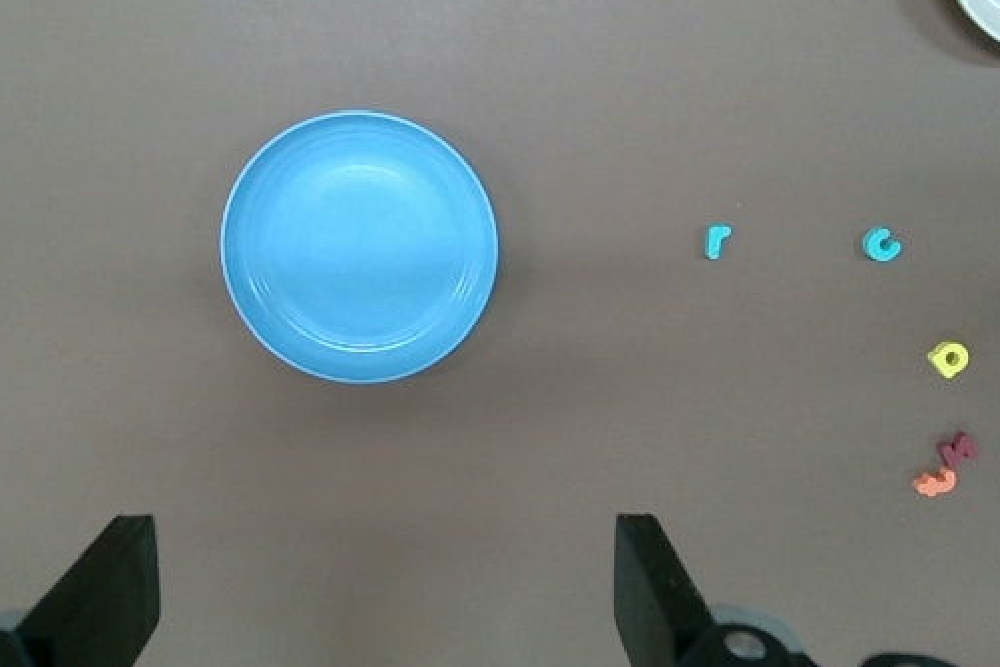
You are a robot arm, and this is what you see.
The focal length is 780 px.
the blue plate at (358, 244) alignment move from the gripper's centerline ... Left by 0.049 m, up by 0.022 m.
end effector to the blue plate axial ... 0.411 m.
